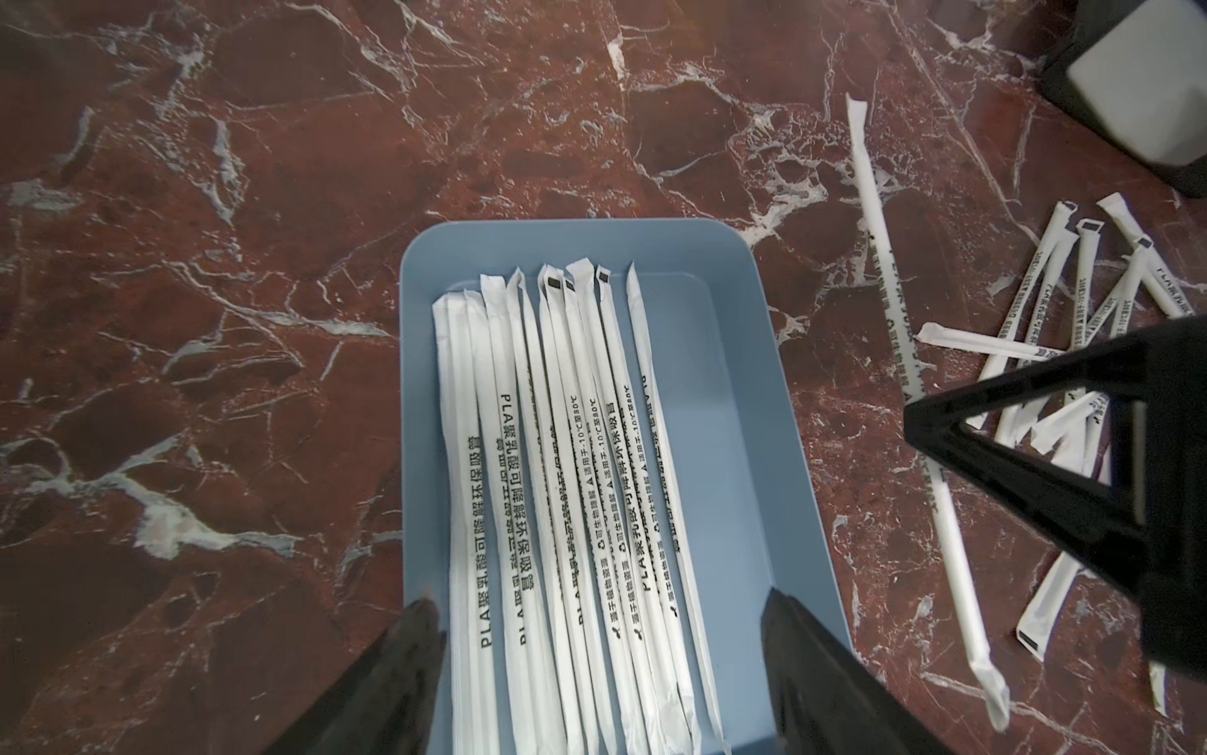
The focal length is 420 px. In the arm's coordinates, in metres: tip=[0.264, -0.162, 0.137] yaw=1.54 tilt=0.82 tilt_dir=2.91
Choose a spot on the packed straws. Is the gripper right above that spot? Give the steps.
Packed straws: at (555, 456)
Going straight down, the gripper lands at: (550, 570)
Offset right in the image ≈ -0.001 m
Offset up in the image ≈ 0.050 m
Image right, in the arm's axes = (cos(yaw), sin(yaw)) = (cos(1.54), sin(1.54)) = (0.031, 1.000)
Image up, in the arm's axes = (-sin(yaw), cos(yaw)) = (-1.000, 0.031)
Move = offset right × image right + offset up × image up = -0.001 × (0.031, 1.000) + 0.050 × (-1.000, 0.031) = (-0.050, 0.001) m
Target = tip + move = (0.264, -0.162) + (-0.050, 0.001) = (0.214, -0.161) m
Length of the move = √((-0.050)² + 0.001²) = 0.050 m
Lined up (within 0.02 m)? 0.050 ≥ 0.02, so no
